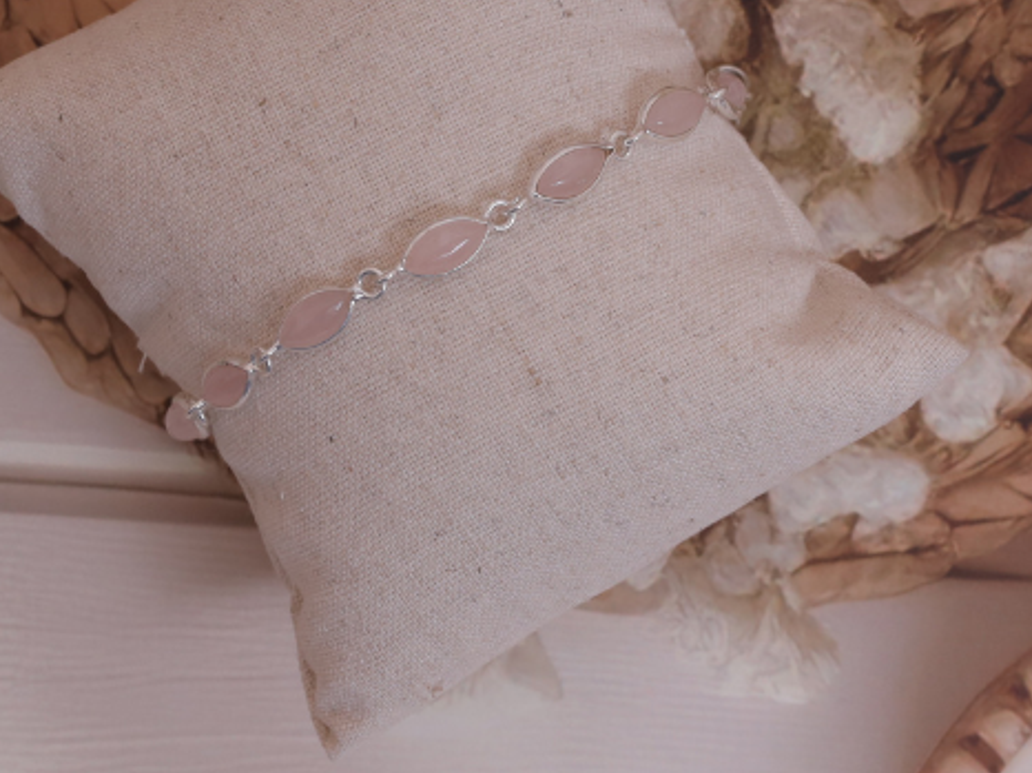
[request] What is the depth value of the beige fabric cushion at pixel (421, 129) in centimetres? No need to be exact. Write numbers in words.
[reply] twenty-five centimetres
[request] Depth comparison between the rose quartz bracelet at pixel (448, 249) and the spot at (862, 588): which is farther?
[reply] the spot at (862, 588)
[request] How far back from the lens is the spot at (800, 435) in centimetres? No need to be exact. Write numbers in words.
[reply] twenty-five centimetres
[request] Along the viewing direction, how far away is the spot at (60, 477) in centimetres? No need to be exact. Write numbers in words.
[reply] twenty-nine centimetres
